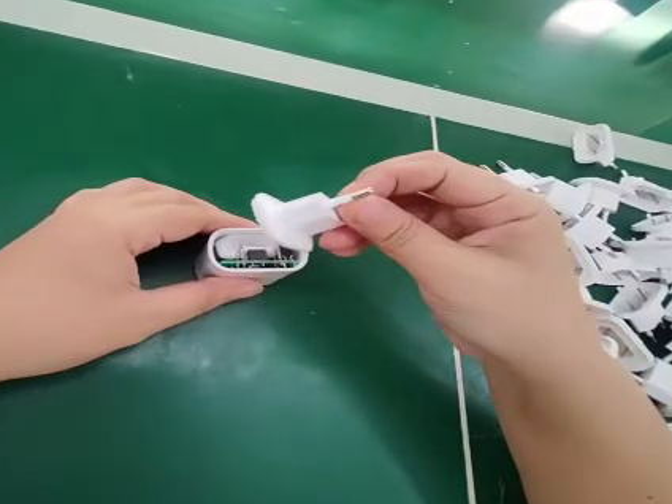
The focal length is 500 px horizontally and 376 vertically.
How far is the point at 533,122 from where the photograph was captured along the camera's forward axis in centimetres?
43.4

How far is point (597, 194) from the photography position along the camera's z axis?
39.4 centimetres

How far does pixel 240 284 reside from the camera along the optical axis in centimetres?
24.2

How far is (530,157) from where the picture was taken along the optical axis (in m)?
0.43

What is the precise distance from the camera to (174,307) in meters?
0.22
